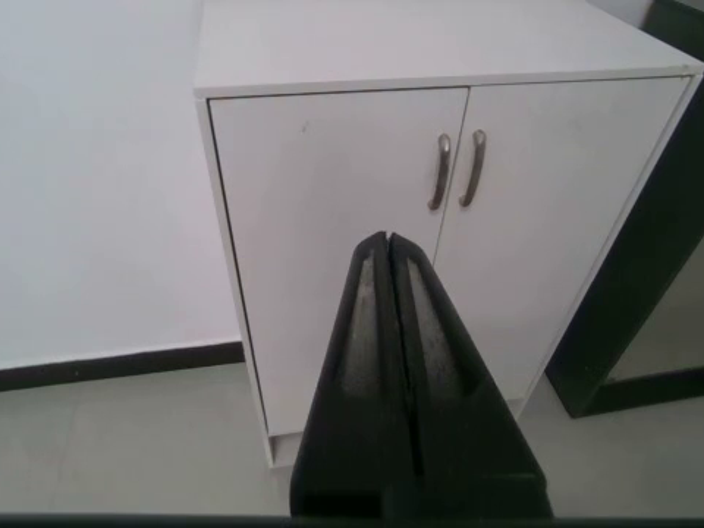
what is distance of the point at <383, 151> to the camera

Its depth is about 506 millimetres.

Give the 3D distance separating the cabinet near <351, 206> and the point at <233, 358>.

738 millimetres or so.

For this image, determine the depth of the cabinet near <351, 206>.

It's 546 millimetres away.

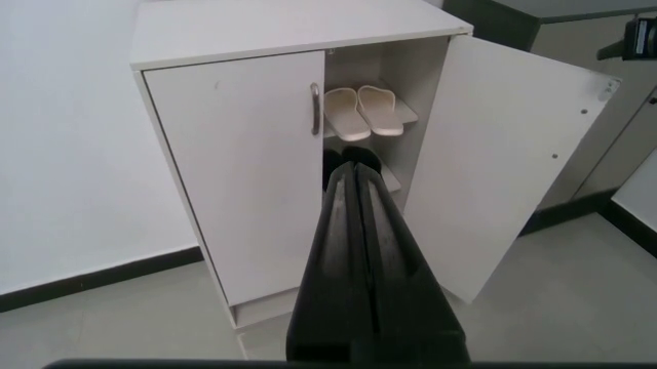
what is distance of the point at <215, 73> to the camera

Its depth is about 466 millimetres.

Give the 3D distance separating the point at <614, 194> and the point at <616, 232>.

170 millimetres or so.

For this image, determine the depth of the point at <115, 299>.

It's 1054 millimetres away.

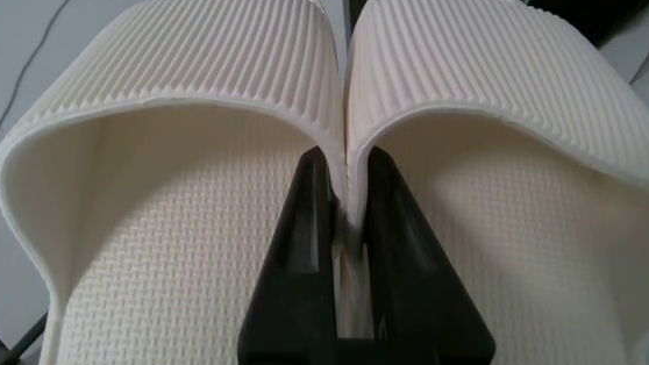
what is distance of the point at <72, 207> to the camera

Its depth is about 165 millimetres.

Give the 3D distance separating the point at <72, 207> and the point at <54, 208>.

7 millimetres or so.

For this image, determine the depth of the point at <171, 136>.

It's 189 millimetres away.

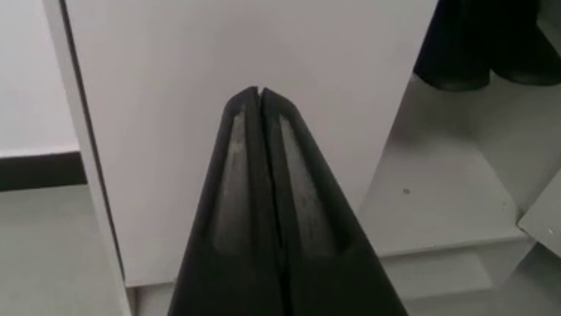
what is distance of the black slippers near <492, 29> to the camera

Its depth is about 547 millimetres.

Give the 3D distance separating the black slippers near <492, 29> and the point at <261, 72>.

318 millimetres or so.

For this image, determine the depth of the point at <506, 289>.

It's 799 millimetres away.

